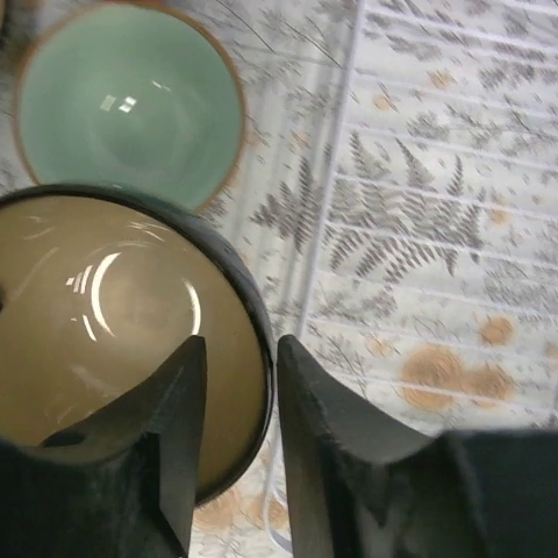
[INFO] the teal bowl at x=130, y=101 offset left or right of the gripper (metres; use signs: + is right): -0.07
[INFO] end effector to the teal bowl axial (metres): 0.21
